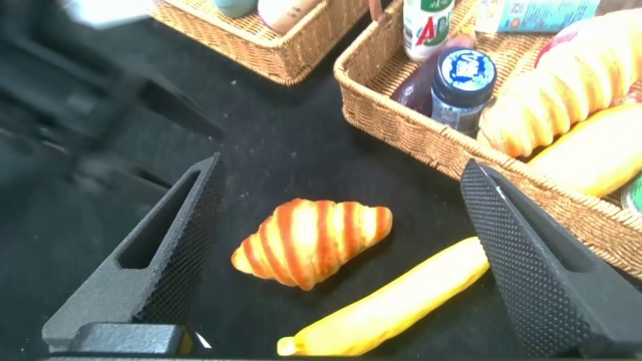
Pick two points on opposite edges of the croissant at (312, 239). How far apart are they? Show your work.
Actual size ≈ 7.6 cm
Edge pixels: (286, 203), (335, 271)
Size in the image = sqrt((335 - 286)^2 + (271 - 203)^2) = 84 px
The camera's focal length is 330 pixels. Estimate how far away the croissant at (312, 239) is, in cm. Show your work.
Distance from the camera = focal length * actual size / size in the image = 330 * 7.6 / 84 = 29.9 cm
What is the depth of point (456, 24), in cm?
40.2
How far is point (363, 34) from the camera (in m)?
0.34
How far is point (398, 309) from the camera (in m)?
0.26
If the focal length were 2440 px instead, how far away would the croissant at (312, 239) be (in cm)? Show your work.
Distance from the camera = focal length * actual size / size in the image = 2440 * 7.6 / 84 = 220.8 cm
